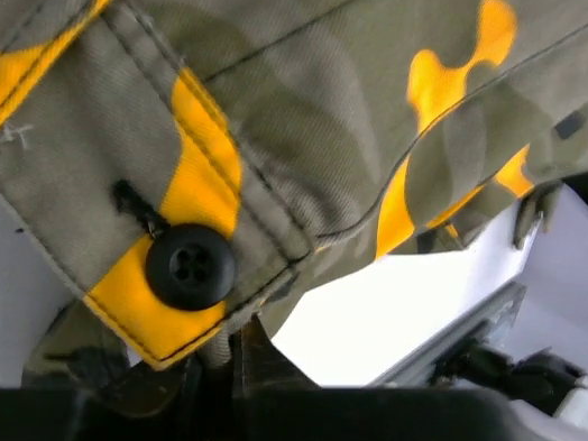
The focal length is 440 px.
Determine how far the end effector tips are from the black four-hole button at x=191, y=265.
A. 9.7 centimeters
B. 6.6 centimeters
B. 6.6 centimeters
